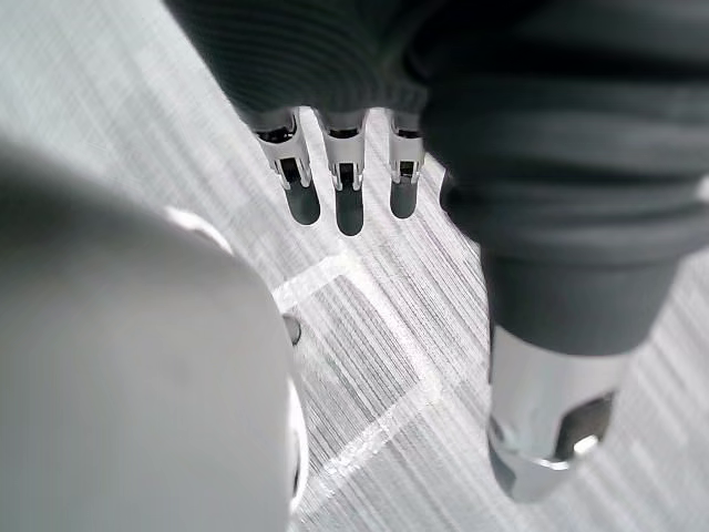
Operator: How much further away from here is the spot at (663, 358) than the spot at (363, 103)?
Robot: 65.0 cm.
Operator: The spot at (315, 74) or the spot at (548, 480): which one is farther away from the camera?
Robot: The spot at (548, 480) is the more distant one.
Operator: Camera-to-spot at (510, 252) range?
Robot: It's about 7.3 cm away.
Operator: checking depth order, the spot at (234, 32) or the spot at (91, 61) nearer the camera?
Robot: That's the spot at (234, 32).
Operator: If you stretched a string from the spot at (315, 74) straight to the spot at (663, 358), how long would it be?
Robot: Roughly 95.8 cm in a straight line.
